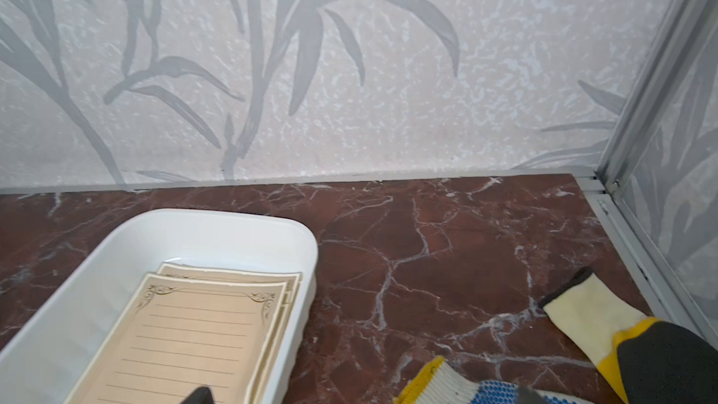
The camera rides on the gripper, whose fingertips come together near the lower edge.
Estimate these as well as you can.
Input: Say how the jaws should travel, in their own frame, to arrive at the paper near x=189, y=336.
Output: 18.6 cm left, 18.2 cm down and 20.0 cm forward
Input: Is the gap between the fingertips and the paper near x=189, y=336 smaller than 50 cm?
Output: yes
